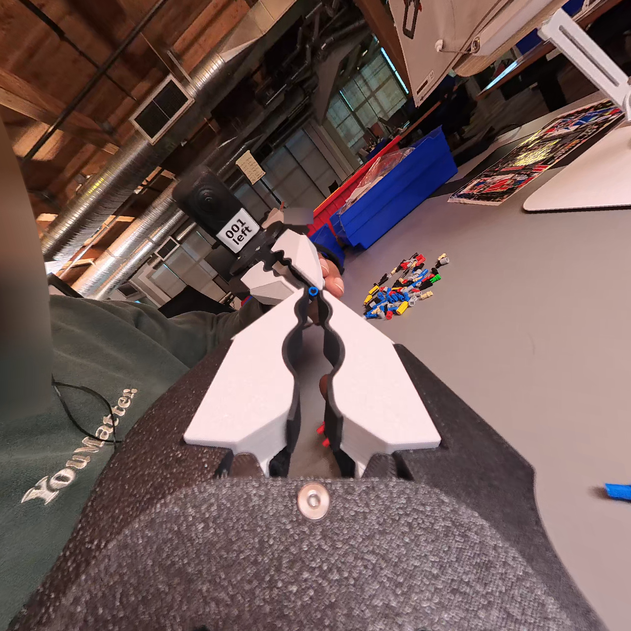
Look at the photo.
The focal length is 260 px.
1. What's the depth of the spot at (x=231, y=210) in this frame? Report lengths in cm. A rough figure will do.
26
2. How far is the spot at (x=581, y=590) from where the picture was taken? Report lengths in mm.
93
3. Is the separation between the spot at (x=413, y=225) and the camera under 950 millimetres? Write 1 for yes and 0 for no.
1
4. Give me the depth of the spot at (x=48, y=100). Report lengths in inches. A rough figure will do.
104
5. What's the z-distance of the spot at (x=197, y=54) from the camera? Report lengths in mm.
3381
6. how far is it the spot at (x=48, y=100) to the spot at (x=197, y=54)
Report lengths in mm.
1816
